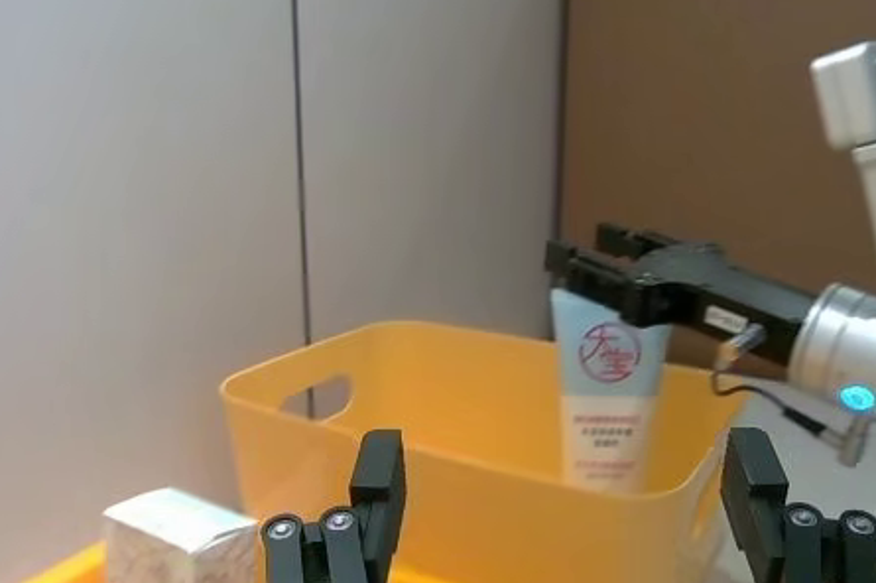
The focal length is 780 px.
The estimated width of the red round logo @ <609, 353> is 4 cm.
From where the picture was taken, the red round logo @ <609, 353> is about 49 cm away.
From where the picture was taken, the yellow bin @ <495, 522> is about 39 cm away.
